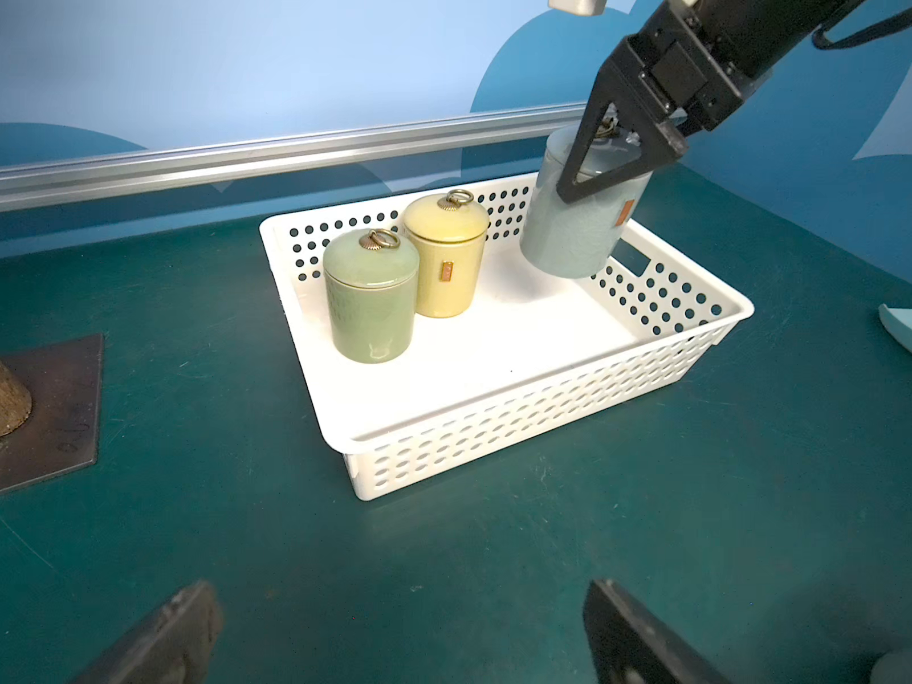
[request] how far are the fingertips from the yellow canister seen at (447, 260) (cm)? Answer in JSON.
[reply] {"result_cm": 28.9}
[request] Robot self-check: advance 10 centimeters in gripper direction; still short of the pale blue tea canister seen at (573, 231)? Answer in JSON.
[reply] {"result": true}
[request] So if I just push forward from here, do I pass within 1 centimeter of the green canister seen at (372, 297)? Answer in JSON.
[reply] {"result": false}
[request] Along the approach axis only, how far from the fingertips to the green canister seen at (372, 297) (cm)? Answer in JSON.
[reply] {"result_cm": 22.8}
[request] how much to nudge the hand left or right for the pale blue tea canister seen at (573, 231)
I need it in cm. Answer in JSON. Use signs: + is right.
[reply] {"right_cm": 13.2}
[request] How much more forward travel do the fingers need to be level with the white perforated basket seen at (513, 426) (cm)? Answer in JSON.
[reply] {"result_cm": 16.5}
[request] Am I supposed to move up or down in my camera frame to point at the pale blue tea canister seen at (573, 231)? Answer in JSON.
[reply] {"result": "up"}
